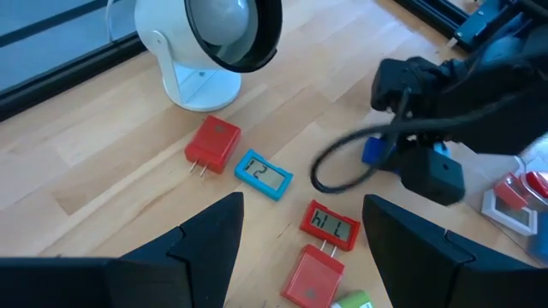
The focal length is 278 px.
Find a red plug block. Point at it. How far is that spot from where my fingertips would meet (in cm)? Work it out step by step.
Where the fingertips would meet: pixel (302, 205), depth ≈ 11.0 cm
Red plug block: pixel (212, 143), depth ≈ 32.0 cm
Forward = object depth - fingertip depth = 32.0 - 11.0 = 21.0 cm
Right of the fingertips ≈ -8.4 cm
Down from the fingertips ≈ -3.5 cm
Distance = sqrt(forward^2 + right^2 + down^2) = sqrt(21.0^2 + (-8.4)^2 + (-3.5)^2) = 22.9 cm
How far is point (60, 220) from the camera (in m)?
0.281
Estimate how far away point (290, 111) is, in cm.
39.3
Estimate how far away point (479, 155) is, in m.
0.419
